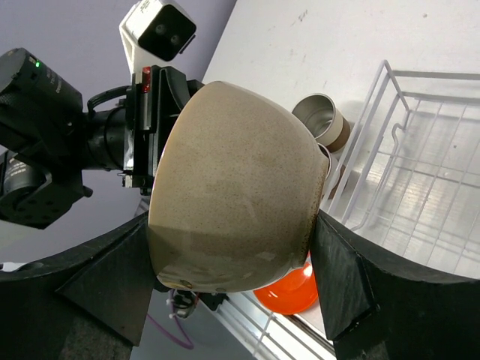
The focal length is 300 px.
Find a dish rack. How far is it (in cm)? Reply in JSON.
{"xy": [407, 194], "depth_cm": 41.4}
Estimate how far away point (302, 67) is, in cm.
58.9
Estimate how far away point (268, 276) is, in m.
0.126
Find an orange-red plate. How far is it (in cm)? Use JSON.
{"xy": [289, 296], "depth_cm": 47.8}
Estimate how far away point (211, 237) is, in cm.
11.1
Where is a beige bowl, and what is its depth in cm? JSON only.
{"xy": [242, 170], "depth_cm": 11.2}
